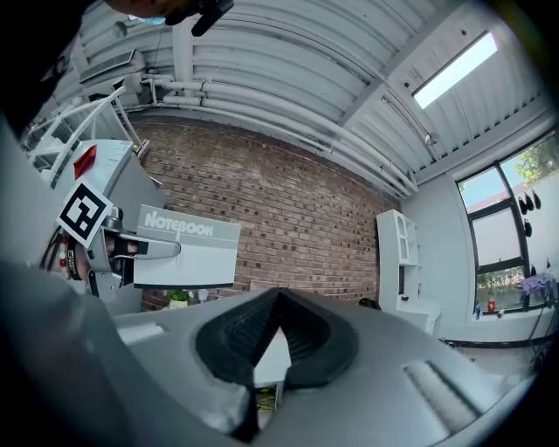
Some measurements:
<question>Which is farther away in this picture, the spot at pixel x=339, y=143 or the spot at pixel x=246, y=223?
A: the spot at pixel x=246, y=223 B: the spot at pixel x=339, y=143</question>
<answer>B</answer>
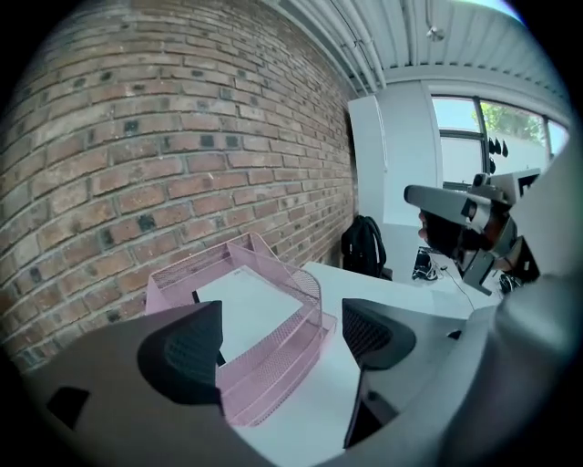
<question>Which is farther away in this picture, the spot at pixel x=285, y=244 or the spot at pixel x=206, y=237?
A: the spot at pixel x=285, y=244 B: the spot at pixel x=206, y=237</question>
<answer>A</answer>
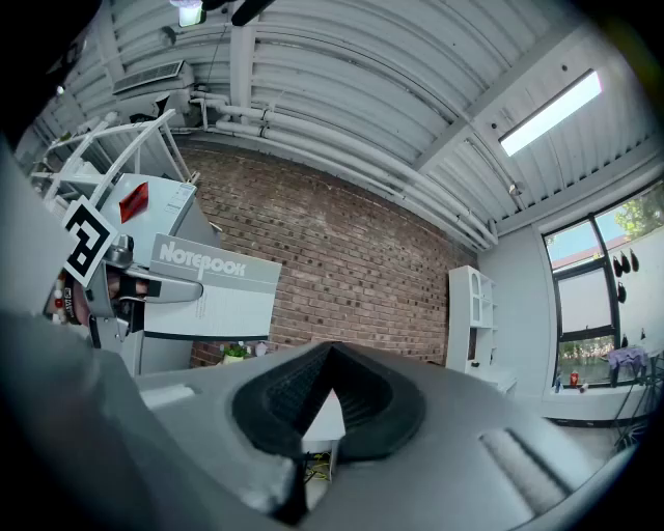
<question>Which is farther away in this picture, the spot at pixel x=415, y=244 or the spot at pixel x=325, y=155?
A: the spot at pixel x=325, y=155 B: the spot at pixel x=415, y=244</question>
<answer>B</answer>
